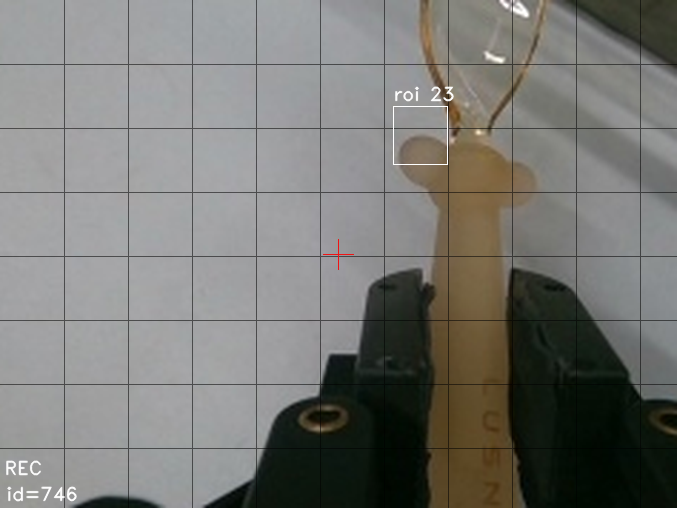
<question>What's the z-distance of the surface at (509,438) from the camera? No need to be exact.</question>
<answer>83 millimeters</answer>
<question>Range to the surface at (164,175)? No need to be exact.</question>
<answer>159 millimeters</answer>
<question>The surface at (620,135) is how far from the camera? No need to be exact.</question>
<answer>141 millimeters</answer>
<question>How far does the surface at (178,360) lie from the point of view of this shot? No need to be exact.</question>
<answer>141 millimeters</answer>
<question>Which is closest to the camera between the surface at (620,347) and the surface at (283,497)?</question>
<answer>the surface at (283,497)</answer>
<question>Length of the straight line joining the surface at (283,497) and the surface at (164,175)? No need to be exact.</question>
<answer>117 millimeters</answer>
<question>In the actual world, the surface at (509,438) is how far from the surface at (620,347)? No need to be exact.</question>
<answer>55 millimeters</answer>
